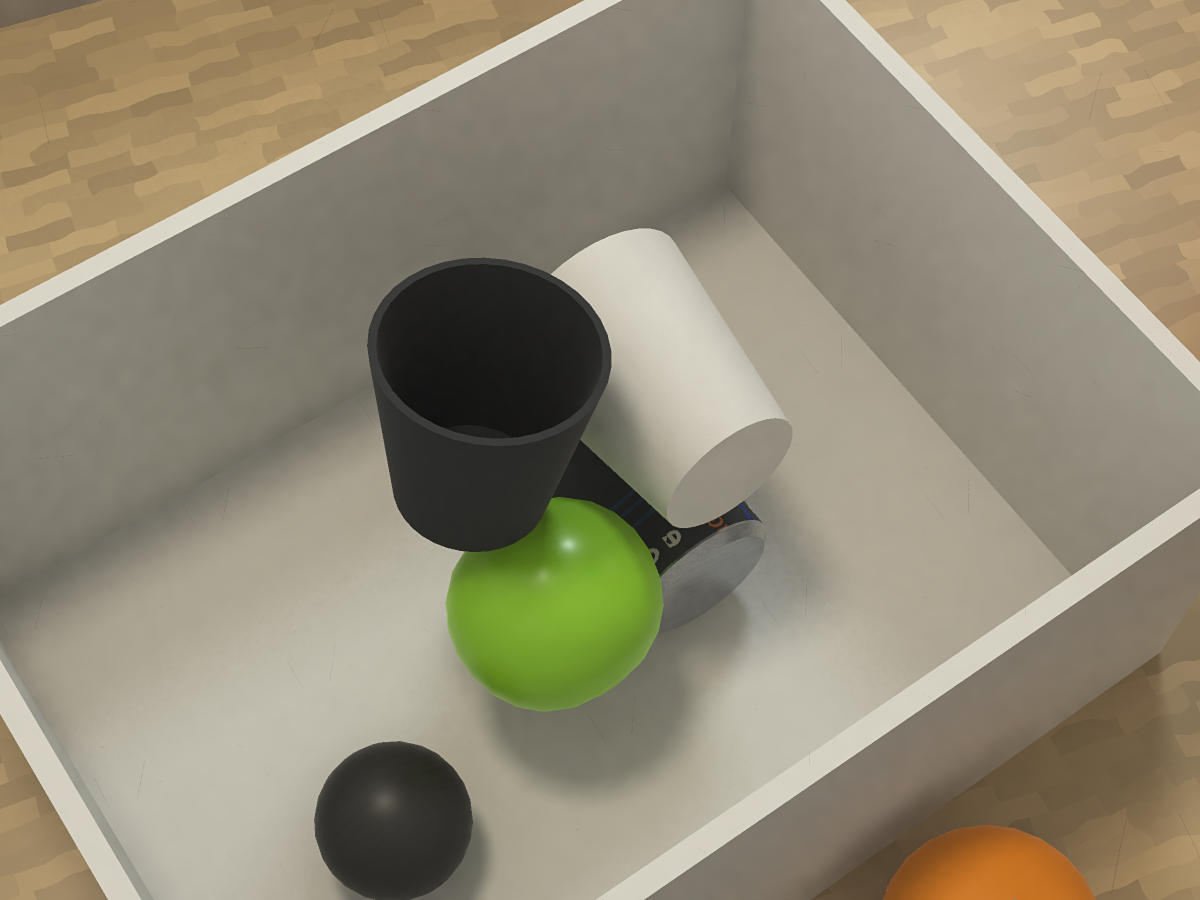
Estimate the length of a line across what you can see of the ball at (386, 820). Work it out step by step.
Physical size ≈ 5.8 cm
Opposite edges: (314, 820), (472, 820)
Apparent size = 472 - 314 = 158 px
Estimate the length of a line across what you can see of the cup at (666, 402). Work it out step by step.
Physical size ≈ 11.2 cm
Opposite edges: (573, 256), (733, 507)
Apparent size = √((733 - 573)² + (507 - 256)²) = 298 px
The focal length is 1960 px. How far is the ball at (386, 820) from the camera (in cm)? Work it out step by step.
Depth = focal length × physical size / apparent size = 1960 × 5.8 / 158 = 71.9 cm
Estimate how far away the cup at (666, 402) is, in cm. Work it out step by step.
Depth = focal length × physical size / apparent size = 1960 × 11.2 / 298 = 73.7 cm
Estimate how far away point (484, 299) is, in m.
0.689
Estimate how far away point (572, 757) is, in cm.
78.3
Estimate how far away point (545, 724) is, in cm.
78.9
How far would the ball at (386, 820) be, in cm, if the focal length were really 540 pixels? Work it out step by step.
Depth = focal length × physical size / apparent size = 540 × 5.8 / 158 = 19.8 cm
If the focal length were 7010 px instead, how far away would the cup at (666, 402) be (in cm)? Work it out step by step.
Depth = focal length × physical size / apparent size = 7010 × 11.2 / 298 = 263.5 cm
